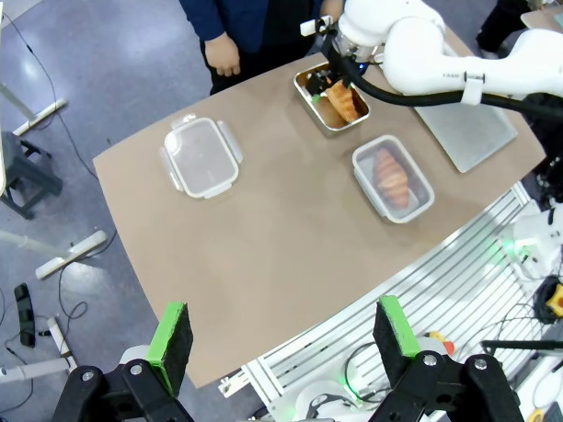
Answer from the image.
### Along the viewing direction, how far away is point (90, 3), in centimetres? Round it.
204

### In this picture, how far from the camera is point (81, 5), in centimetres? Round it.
203

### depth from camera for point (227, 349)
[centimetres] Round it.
64

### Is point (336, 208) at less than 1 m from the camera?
Yep.

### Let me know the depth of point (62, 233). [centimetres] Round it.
158

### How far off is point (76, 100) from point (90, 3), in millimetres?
1059

